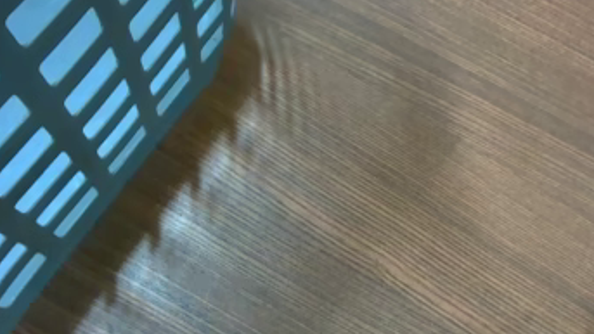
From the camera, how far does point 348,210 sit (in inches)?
12.68

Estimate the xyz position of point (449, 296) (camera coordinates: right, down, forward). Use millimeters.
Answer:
(85, 72, 301)

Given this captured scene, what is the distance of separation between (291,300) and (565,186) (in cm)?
17.9

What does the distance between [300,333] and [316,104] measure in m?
0.137

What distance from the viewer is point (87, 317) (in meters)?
0.302

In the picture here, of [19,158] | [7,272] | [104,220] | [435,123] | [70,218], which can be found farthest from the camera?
[435,123]

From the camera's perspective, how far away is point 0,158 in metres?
0.198

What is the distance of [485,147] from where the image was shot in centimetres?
33.7

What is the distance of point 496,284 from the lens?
303 mm

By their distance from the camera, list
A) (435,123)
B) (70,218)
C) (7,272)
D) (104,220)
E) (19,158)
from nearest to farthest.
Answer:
(19,158)
(7,272)
(70,218)
(104,220)
(435,123)

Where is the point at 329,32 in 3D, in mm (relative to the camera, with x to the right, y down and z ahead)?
(22, -86, 369)

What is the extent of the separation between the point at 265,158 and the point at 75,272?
118 mm

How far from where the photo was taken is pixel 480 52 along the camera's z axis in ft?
1.193

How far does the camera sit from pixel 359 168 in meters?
0.332

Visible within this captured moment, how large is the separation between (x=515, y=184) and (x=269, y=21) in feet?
0.609

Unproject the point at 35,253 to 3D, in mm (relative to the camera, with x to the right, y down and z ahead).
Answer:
(-113, 39, 262)

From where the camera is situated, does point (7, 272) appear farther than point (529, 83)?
No

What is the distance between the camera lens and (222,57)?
361 mm

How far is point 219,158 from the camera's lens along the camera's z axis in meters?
0.335

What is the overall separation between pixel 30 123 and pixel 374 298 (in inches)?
7.29

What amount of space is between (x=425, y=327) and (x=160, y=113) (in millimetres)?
179

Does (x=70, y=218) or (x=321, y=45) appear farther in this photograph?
(x=321, y=45)
